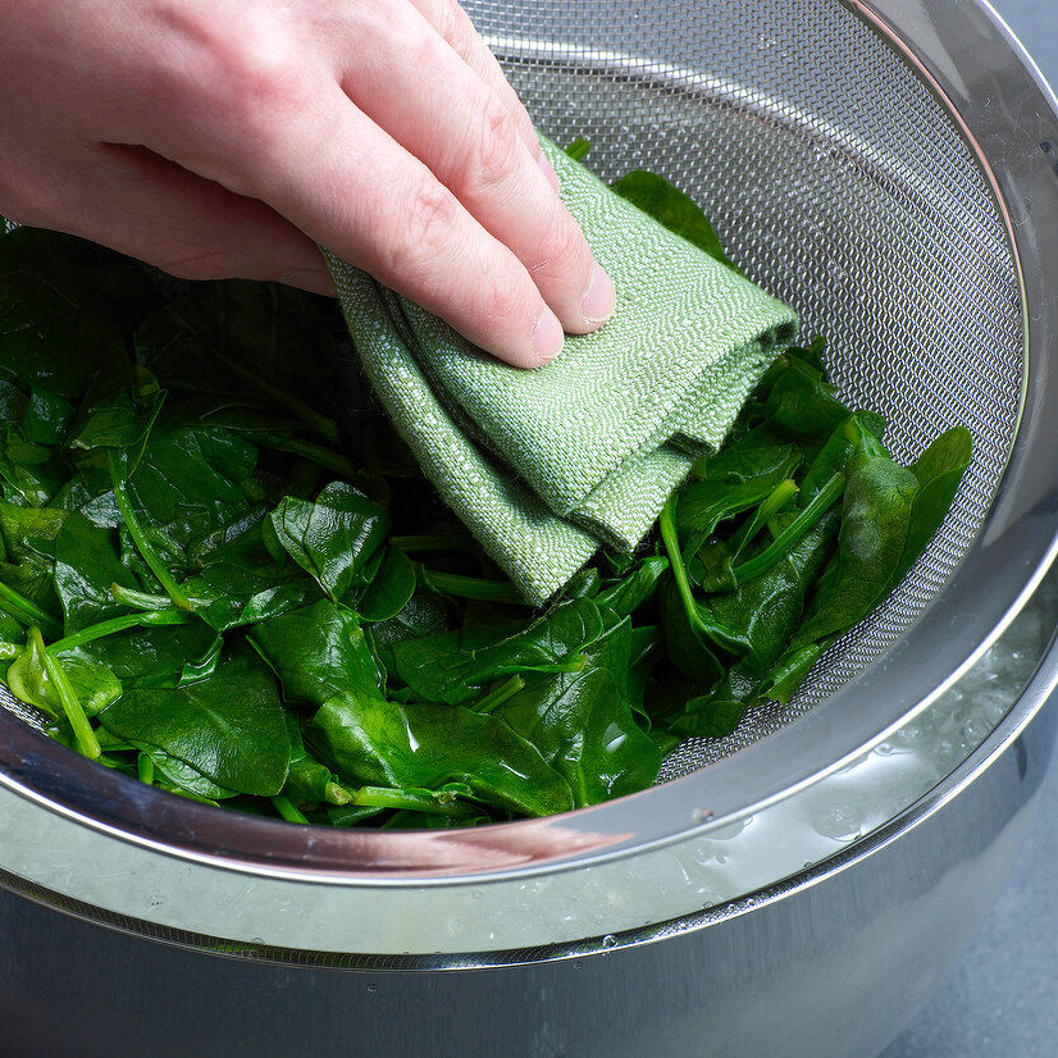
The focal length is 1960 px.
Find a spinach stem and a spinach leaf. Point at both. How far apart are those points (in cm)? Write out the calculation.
Spinach stem: at (144, 538), depth ≈ 40.2 cm
Spinach leaf: at (437, 751), depth ≈ 37.5 cm
Gap in the image plane ≈ 7.1 cm
Depth gap = 40.2 - 37.5 = 2.7 cm
Distance = sqrt(gap in the image plane^2 + depth gap^2) = sqrt(7.1^2 + 2.7^2) = 7.6 cm
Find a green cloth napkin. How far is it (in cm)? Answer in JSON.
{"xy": [578, 404], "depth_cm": 37.1}
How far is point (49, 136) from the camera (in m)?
0.34
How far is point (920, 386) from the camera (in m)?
0.43
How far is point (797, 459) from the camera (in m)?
0.41
